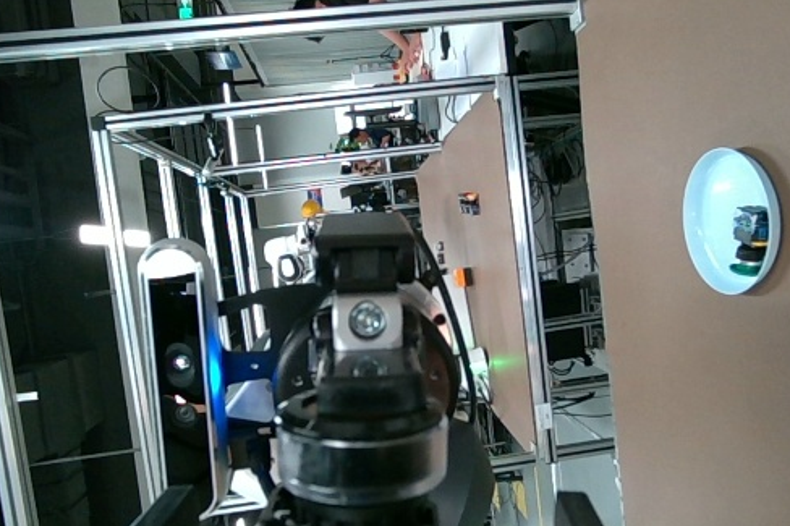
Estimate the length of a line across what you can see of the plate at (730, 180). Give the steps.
True size ≈ 17.8 cm
Edge pixels: (732, 149), (732, 293)
Size in pixels = 293 - 149 = 144 px
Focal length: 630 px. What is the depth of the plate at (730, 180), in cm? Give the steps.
Depth = focal length · true size / size in pixels = 630 · 17.8 / 144 = 77.9 cm
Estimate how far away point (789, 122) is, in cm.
67.5
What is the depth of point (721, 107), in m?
0.794
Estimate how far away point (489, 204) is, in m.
2.178
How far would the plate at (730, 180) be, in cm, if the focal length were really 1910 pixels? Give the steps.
Depth = focal length · true size / size in pixels = 1910 · 17.8 / 144 = 236.1 cm
